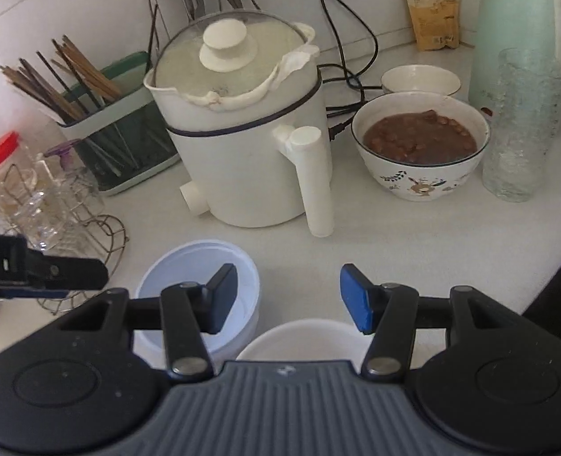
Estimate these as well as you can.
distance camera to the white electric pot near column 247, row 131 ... 264 mm
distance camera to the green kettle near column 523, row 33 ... 268 mm
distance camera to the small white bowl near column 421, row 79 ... 412 mm
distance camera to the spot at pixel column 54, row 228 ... 292 mm
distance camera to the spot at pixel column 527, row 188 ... 289 mm
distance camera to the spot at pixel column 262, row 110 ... 256 mm
